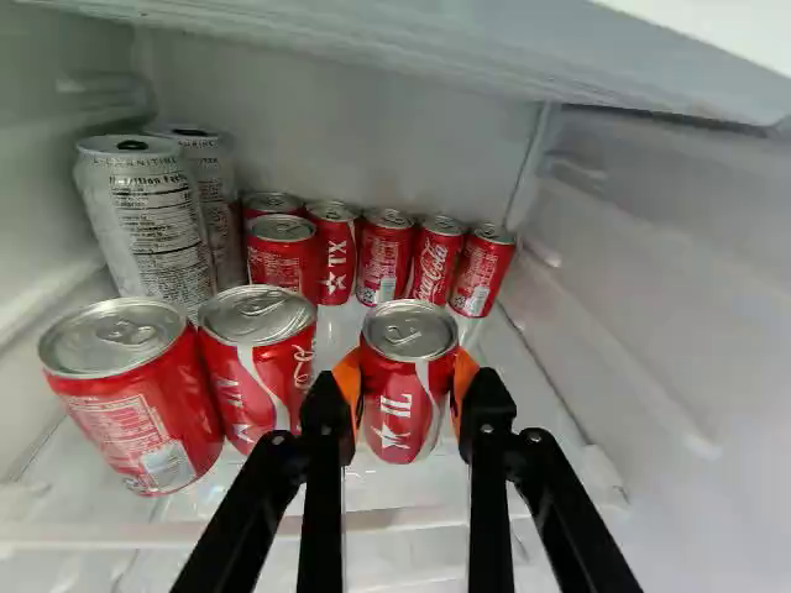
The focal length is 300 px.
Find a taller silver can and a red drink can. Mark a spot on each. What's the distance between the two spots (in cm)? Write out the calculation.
Taller silver can: pixel (132, 179), depth ≈ 17.4 cm
Red drink can: pixel (399, 358), depth ≈ 13.3 cm
Gap across the image ≈ 19.0 cm
Depth gap = 17.4 − 13.3 = 4.1 cm
Straight-line distance = √(gap across the image² + depth gap²) = √(19.0² + 4.1²) = 19.4 cm
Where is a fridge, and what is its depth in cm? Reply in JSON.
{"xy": [608, 129], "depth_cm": 24.2}
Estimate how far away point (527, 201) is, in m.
0.340
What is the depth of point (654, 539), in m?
0.193
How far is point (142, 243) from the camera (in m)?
0.191
